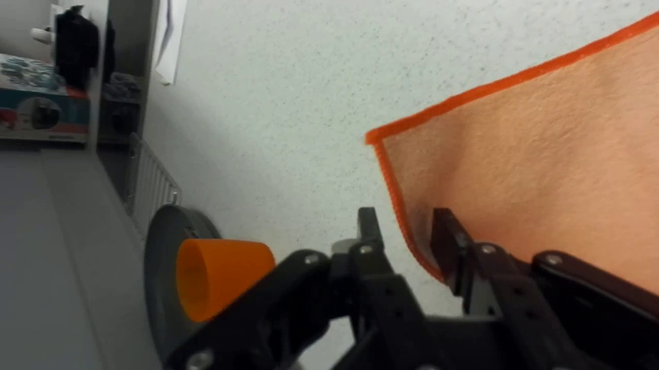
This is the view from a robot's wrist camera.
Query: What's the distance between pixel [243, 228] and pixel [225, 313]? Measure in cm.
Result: 36
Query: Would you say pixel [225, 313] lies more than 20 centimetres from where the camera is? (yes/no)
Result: No
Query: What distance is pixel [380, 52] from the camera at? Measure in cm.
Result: 29
